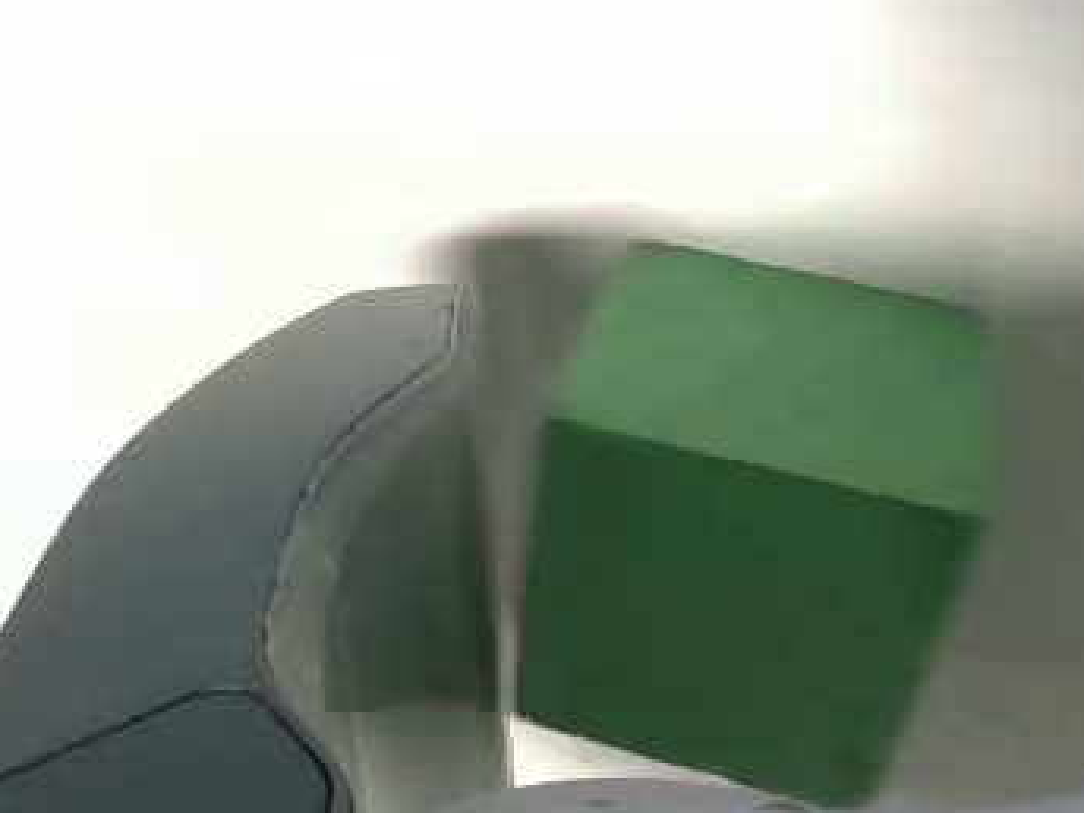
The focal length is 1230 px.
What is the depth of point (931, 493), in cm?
10.6
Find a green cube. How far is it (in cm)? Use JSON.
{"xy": [767, 480], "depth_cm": 10.8}
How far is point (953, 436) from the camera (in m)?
0.113
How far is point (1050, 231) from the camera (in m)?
0.127
